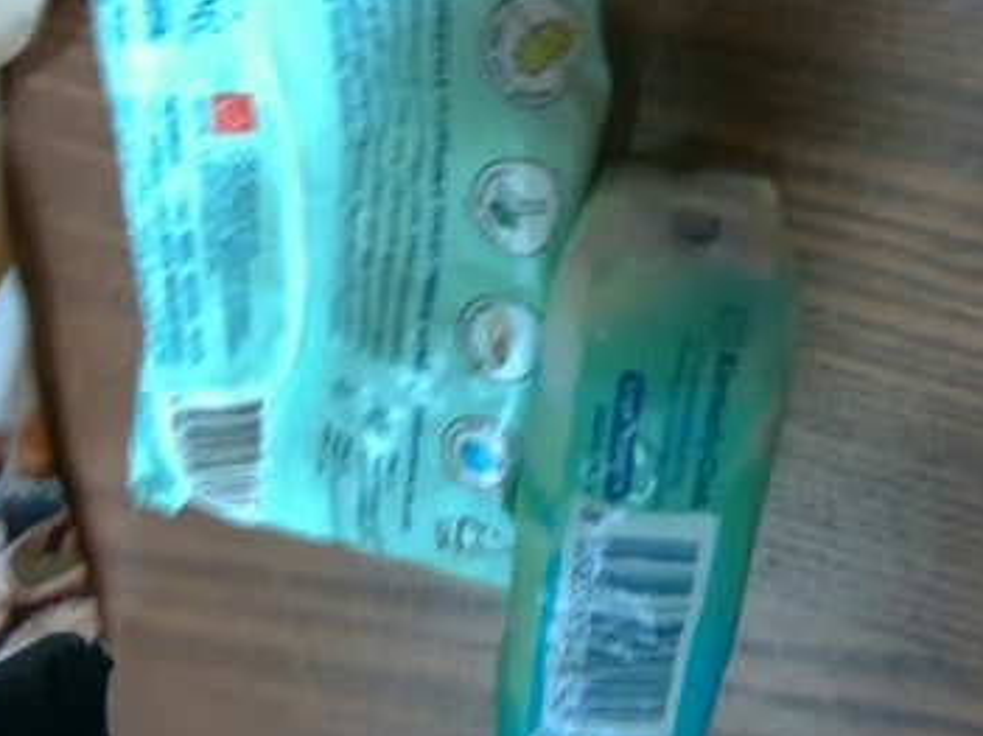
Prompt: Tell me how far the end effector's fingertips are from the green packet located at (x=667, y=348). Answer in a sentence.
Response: From the fingertips, the distance to the green packet located at (x=667, y=348) comes to 37 mm.

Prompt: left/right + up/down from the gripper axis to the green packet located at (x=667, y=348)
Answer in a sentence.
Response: Move the gripper 8 mm to the right and 35 mm up.

